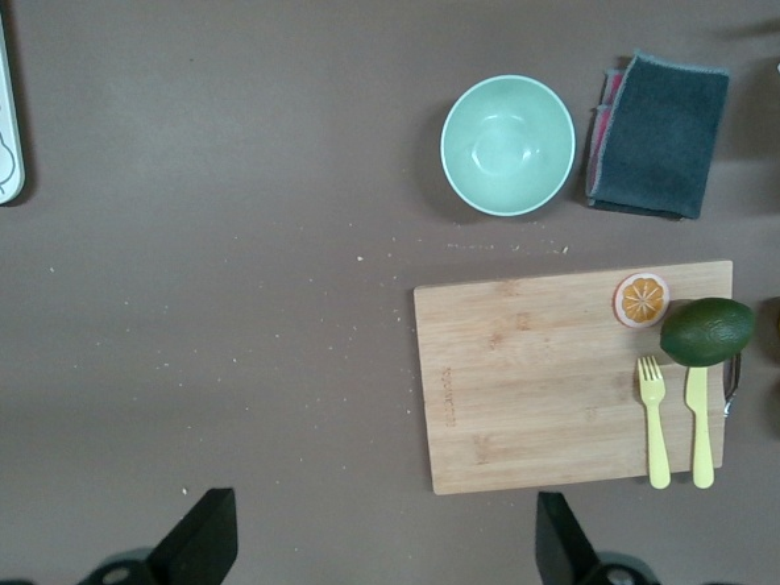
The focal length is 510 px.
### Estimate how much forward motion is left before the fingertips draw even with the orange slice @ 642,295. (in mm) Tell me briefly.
Roughly 364 mm ahead of the tips.

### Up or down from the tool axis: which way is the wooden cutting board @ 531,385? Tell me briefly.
Go down.

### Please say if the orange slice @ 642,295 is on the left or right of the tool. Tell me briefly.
Looks like right.

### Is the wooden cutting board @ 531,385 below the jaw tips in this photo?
No.

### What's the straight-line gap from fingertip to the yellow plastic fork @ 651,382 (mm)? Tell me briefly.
Looks like 449 mm.

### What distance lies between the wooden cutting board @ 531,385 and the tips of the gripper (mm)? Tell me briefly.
My estimate: 403 mm.

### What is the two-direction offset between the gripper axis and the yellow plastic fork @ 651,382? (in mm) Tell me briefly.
It's 254 mm right and 51 mm down.

